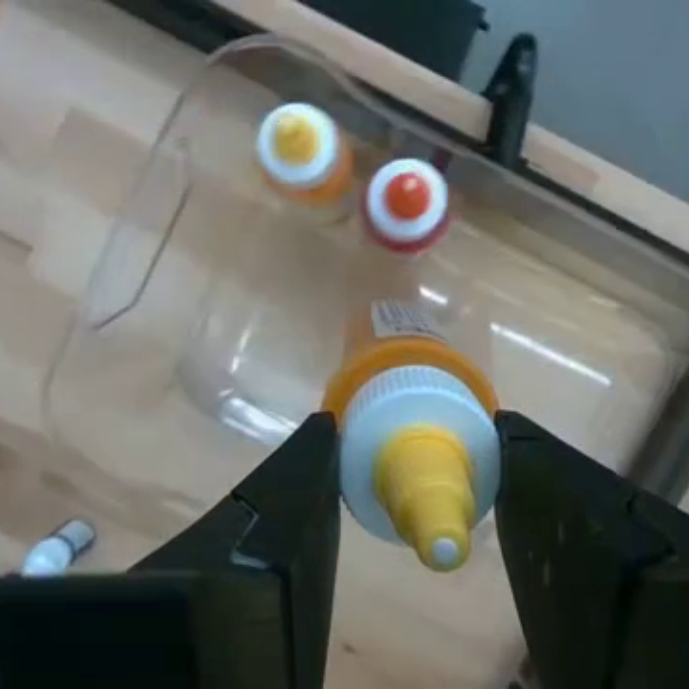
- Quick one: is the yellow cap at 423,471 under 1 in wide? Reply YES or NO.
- YES.
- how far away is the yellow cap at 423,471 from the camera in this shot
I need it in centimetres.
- 8.8 cm.
